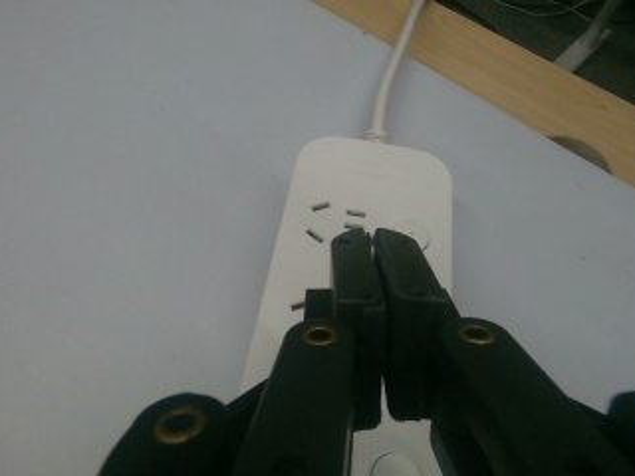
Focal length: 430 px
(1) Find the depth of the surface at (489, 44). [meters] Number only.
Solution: 0.315
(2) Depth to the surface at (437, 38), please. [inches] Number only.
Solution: 12.4
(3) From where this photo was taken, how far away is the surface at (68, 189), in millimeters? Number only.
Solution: 205
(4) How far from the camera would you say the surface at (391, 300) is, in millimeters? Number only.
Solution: 75
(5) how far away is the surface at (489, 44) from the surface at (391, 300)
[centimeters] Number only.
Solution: 30.7
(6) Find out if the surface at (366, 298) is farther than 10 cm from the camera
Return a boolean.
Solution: false
